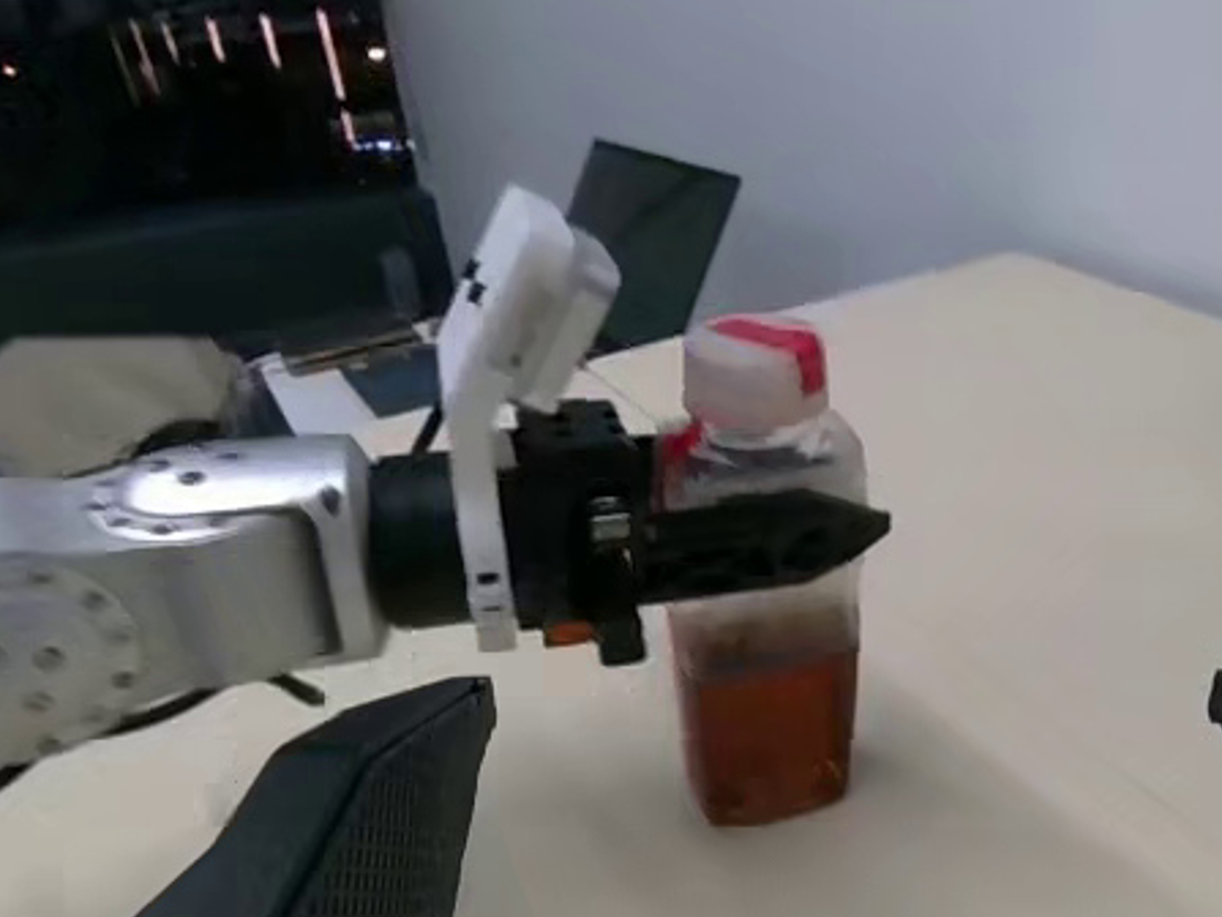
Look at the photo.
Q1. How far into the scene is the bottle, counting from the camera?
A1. around 323 mm

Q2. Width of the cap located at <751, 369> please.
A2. around 37 mm

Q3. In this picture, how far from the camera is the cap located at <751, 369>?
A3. around 279 mm

